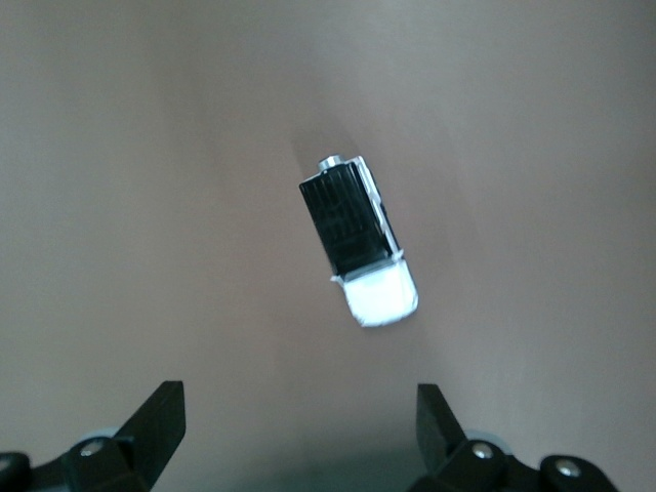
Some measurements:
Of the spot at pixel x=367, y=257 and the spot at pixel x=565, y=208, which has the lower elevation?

The spot at pixel x=565, y=208

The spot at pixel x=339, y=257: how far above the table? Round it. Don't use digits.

Two centimetres

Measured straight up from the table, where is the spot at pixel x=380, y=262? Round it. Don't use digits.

Two centimetres

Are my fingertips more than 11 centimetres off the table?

Yes

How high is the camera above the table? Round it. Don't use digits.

Thirty centimetres

